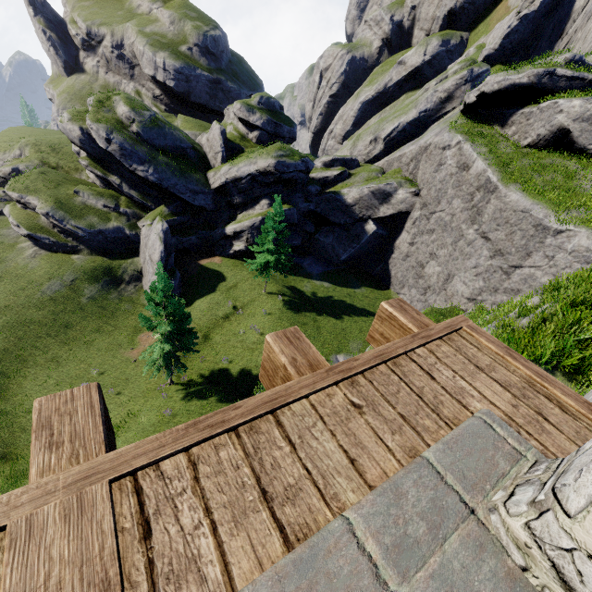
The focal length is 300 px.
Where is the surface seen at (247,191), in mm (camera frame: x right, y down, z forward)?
(-5537, -11865, 33750)

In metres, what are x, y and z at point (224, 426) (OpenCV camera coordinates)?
(-0.36, 0.65, 1.48)

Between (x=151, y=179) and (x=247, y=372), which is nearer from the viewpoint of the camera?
(x=247, y=372)

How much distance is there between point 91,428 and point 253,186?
34.2 m

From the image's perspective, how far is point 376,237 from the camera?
3731cm

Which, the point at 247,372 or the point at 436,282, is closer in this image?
the point at 247,372

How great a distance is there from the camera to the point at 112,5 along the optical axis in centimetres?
5362

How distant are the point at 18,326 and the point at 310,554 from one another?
3623cm

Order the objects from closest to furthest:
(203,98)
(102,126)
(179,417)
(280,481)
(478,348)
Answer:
(280,481), (478,348), (179,417), (102,126), (203,98)

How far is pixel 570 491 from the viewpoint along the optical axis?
3.40 feet

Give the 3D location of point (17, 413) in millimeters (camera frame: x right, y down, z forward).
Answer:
(-20419, 8635, 21672)

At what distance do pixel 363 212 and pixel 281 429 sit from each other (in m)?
36.8

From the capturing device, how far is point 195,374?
25281 mm

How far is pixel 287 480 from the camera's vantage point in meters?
1.36

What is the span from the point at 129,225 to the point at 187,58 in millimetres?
33305

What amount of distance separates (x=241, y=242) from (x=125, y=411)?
21.2 metres

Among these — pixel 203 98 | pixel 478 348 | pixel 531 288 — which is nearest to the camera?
pixel 478 348

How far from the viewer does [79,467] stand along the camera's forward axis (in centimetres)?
122

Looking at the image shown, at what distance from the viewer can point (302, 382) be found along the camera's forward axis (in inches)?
70.5

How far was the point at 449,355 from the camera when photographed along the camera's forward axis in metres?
2.30

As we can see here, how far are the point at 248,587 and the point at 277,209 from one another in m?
27.7

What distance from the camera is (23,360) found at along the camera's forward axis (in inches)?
1000

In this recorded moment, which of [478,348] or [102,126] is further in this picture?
[102,126]
